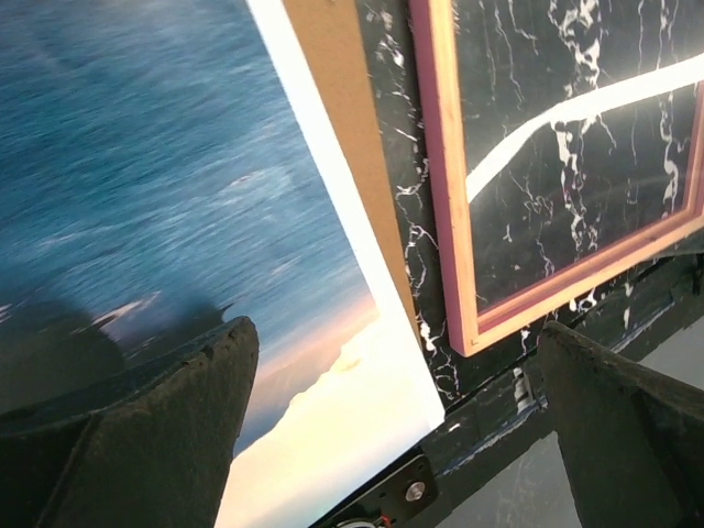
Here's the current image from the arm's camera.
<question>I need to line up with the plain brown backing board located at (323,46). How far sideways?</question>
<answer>Left by 40 millimeters.</answer>
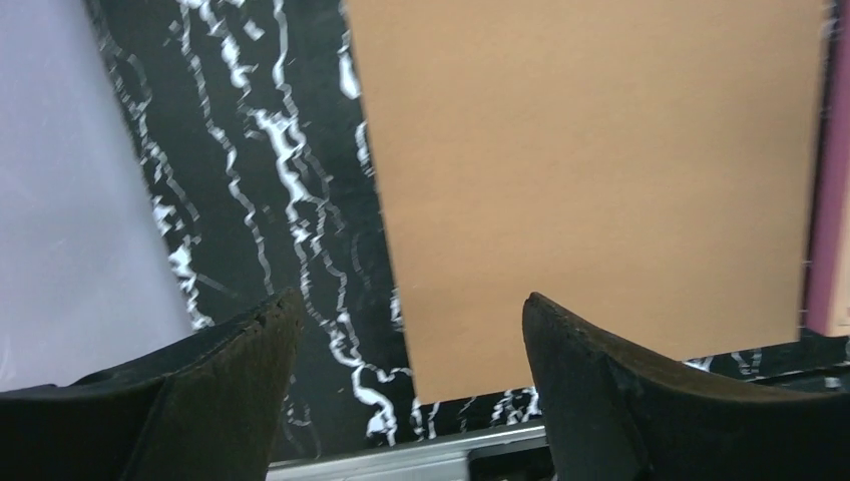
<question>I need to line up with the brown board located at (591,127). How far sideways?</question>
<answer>Right by 118 millimeters.</answer>
